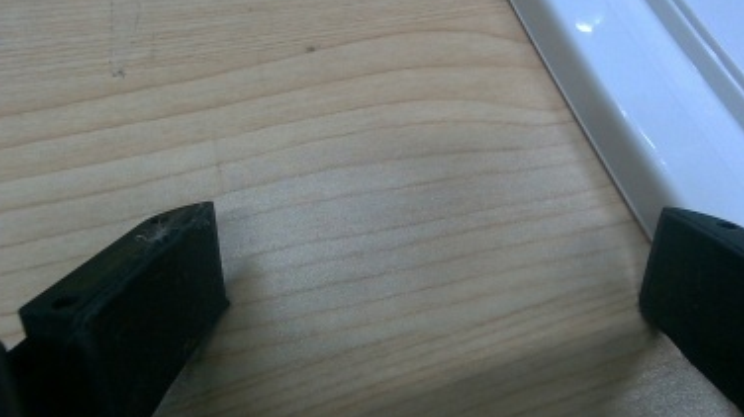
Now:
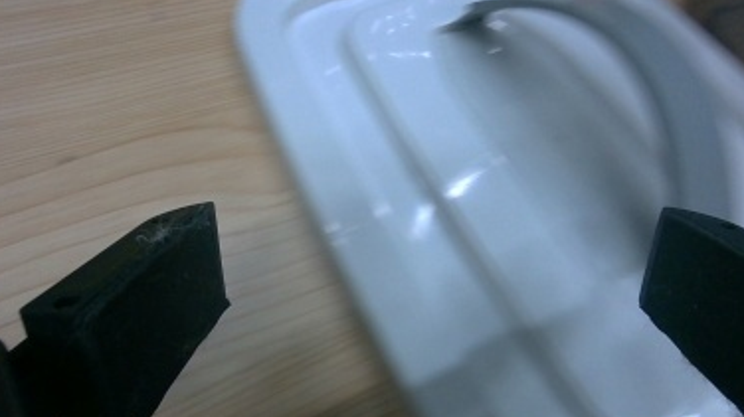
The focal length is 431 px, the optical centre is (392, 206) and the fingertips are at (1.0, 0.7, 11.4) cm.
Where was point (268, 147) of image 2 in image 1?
[534, 59]
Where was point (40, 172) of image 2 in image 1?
[284, 59]
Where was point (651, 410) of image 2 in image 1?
out of view
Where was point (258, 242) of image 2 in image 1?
[532, 162]
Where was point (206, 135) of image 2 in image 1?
[462, 39]
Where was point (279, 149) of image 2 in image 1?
[548, 63]
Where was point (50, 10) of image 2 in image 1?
out of view
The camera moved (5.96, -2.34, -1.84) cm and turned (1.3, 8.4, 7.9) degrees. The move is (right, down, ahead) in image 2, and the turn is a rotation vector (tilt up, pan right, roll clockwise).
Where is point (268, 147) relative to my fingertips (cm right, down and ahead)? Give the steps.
Match in image 1: (534, 59)
Lens distortion: small
With the camera's turn undone = (534, 59) rotated by (-1.3, -8.4, -7.9) degrees = (446, 61)
Shift in x = 446 − 268 = 178 px
Pixels from centre = 446 − 392 = 54 px
Depth = (focal length × move right − pixels from centre × move ahead) ÷ shift = (431 × 5.96 − 54 × (-1.84)) ÷ 178 = (2568.76 − (-99.36)) ÷ 178 = 2668.12 ÷ 178 = 15.0 cm
Right of the camera = (x − centre x) × depth ÷ focal length = (268 − 392) × 15.0 ÷ 431 = -4.3 cm
Down from the camera = (y − centre y) × depth ÷ focal length = (147 − 206) × 15.0 ÷ 431 = -2.1 cm
From the fingertips = (right, down, depth) − fingertips = (-4.3, -2.1, 15.0) − (1.0, 0.7, 11.4) = (-5.3, -2.8, 3.6) cm
Between the fingers? no
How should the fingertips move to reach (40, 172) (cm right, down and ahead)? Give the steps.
Match in image 1: (284, 59)
Lens distortion: small
With the camera's turn undone = (284, 59) rotated by (-1.3, -8.4, -7.9) degrees = (195, 84)
Shift in x = 195 − 40 = 155 px
Pixels from centre = 195 − 392 = -197 px
Depth = (focal length × move right − pixels from centre × move ahead) ÷ shift = (431 × 5.96 − (-197) × (-1.84)) ÷ 155 = (2568.76 − 362.48) ÷ 155 = 2206.28 ÷ 155 = 14.2 cm
Right of the camera = (x − centre x) × depth ÷ focal length = (40 − 392) × 14.2 ÷ 431 = -11.6 cm
Down from the camera = (y − centre y) × depth ÷ focal length = (172 − 206) × 14.2 ÷ 431 = -1.1 cm
From the fingertips = (right, down, depth) − fingertips = (-11.6, -1.1, 14.2) − (1.0, 0.7, 11.4) = (-12.6, -1.8, 2.8) cm
Between the fingers? no
